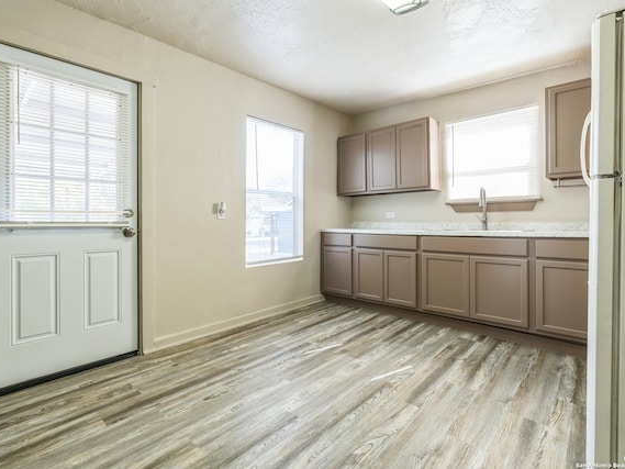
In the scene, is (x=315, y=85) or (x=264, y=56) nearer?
(x=264, y=56)

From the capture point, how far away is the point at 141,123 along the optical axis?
250 centimetres

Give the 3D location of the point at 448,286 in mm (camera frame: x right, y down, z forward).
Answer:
(1305, 494, 3079)

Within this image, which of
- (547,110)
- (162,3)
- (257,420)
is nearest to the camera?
(257,420)

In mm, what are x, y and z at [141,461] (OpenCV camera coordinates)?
(-722, 960, 1384)

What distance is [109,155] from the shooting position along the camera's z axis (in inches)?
93.6

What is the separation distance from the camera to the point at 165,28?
7.92ft

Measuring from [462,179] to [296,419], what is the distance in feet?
10.0

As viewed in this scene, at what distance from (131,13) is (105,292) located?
1954 millimetres

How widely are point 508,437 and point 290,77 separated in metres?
3.29

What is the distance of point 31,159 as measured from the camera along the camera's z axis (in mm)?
2050

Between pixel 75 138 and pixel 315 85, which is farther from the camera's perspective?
pixel 315 85

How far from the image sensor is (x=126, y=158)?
246 centimetres

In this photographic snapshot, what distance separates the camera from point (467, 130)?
11.7 ft

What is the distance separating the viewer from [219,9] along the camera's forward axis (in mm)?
2200

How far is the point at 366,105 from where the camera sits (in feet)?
13.5

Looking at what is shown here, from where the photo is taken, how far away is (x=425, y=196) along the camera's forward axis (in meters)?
3.86

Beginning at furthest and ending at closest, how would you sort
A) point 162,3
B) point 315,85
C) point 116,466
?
point 315,85 → point 162,3 → point 116,466

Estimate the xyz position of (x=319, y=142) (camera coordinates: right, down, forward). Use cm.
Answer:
(9, -116, 407)

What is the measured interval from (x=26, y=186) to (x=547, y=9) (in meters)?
3.56

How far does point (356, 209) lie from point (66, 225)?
328cm

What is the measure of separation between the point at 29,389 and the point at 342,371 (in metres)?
1.95

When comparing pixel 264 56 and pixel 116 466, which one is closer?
pixel 116 466
